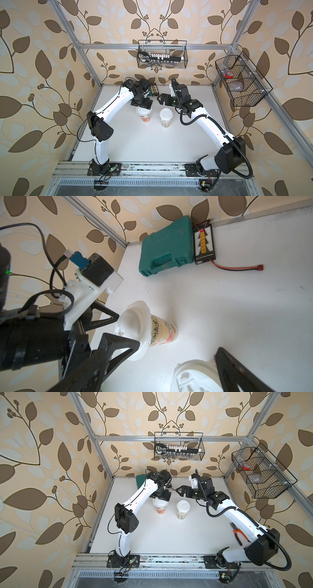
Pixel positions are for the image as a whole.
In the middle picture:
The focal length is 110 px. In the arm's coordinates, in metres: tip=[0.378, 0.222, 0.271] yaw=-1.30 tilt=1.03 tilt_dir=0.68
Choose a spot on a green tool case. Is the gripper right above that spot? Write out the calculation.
Green tool case: at (166, 247)
Spot straight below the gripper: (213, 350)
Offset right in the picture ≈ -0.101 m
Offset up in the picture ≈ 0.350 m
Picture right, in the arm's axes = (cos(yaw), sin(yaw)) = (cos(-1.30), sin(-1.30)) = (0.267, -0.964)
Picture up, in the arm's axes = (-sin(yaw), cos(yaw)) = (0.964, 0.267)
Move = offset right · picture right + offset up · picture up = -0.101 · (0.267, -0.964) + 0.350 · (0.964, 0.267) = (0.310, 0.191) m
New position = tip + move = (0.378, 0.222) + (0.310, 0.191) = (0.688, 0.413) m
Distance to move = √(0.310² + 0.191²) = 0.364 m
Lined up (within 0.02 m)? 0.364 ≥ 0.02, so no
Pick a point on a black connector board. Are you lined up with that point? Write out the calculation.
Black connector board: at (203, 245)
Spot straight below the gripper: (213, 350)
Offset right in the picture ≈ 0.033 m (as if seen from straight overhead; perspective puts the point's pixel left of the landing spot)
Offset up in the picture ≈ 0.312 m
Picture right, in the arm's axes = (cos(yaw), sin(yaw)) = (cos(-1.30), sin(-1.30)) = (0.267, -0.964)
Picture up, in the arm's axes = (-sin(yaw), cos(yaw)) = (0.964, 0.267)
Move = offset right · picture right + offset up · picture up = 0.033 · (0.267, -0.964) + 0.312 · (0.964, 0.267) = (0.310, 0.051) m
New position = tip + move = (0.378, 0.222) + (0.310, 0.051) = (0.688, 0.273) m
Distance to move = √(0.310² + 0.051²) = 0.314 m
Lined up (within 0.02 m)? 0.314 ≥ 0.02, so no
